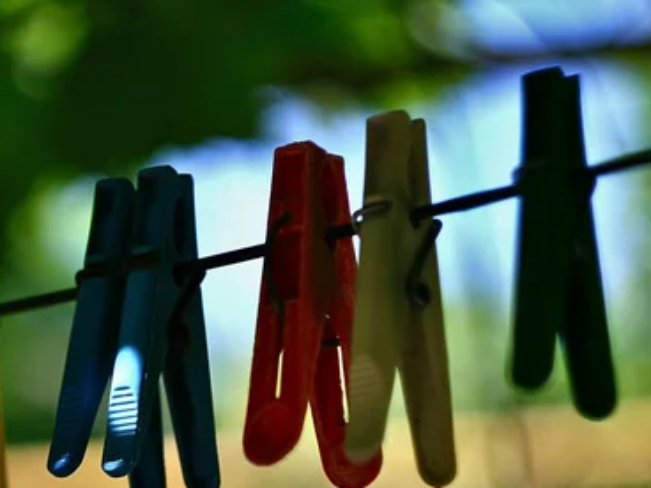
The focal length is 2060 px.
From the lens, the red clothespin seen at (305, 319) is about 42.2 centimetres away.
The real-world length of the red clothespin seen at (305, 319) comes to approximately 7.0 centimetres.
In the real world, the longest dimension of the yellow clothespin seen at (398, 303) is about 7.6 centimetres.
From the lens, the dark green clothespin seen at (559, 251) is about 39.0 centimetres away.
